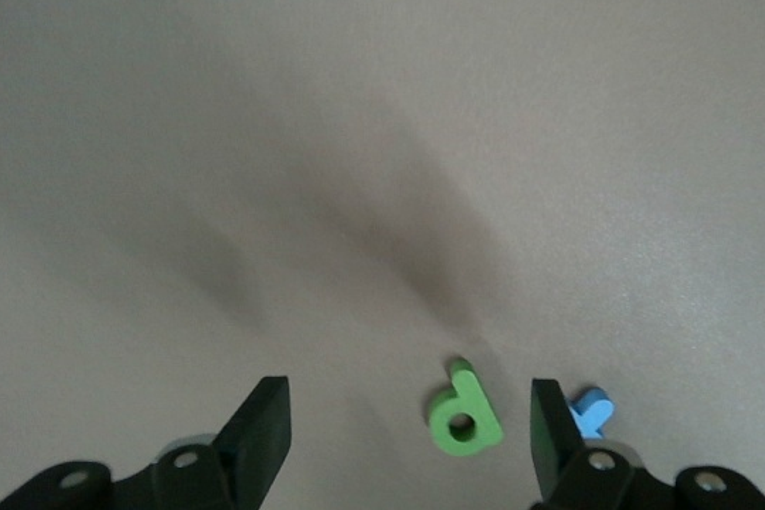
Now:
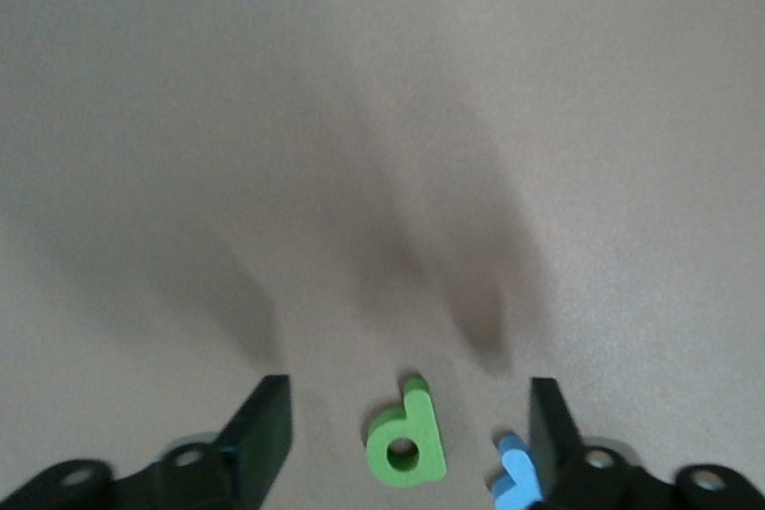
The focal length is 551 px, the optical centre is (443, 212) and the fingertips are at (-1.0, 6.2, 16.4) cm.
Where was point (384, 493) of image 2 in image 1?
[453, 462]
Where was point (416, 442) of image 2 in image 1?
[471, 415]
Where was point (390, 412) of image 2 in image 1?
[444, 394]
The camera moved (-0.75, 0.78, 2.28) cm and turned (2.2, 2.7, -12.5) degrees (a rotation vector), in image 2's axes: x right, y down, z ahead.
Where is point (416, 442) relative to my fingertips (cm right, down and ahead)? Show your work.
Same point in image 1: (471, 415)
Lens distortion: small
Without the rotation = (471, 415) rotated by (-2.2, -2.7, 12.5) degrees = (398, 438)
Disparity in x = 398 - 416 = -18 px
Pixels from centre = 398 - 443 = -45 px
Depth = (focal length × move right - pixels from centre × move ahead) / disparity = (551 × (-0.75) - (-45) × 2.28) / (-18) = (-413.25 - (-102.6)) / (-18) = -310.65 / (-18) = 17.3 cm
Right of the camera = (x - centre x) × depth / focal length = (416 - 443) × 17.3 / 551 = -0.8 cm
Down from the camera = (y - centre y) × depth / focal length = (442 - 212) × 17.3 / 551 = 7.2 cm
Offset = (right, down, depth) - fingertips = (-0.8, 7.2, 17.3) - (-1.0, 6.2, 16.4) = (0.2, 1.0, 0.9) cm
Between the fingers? maybe
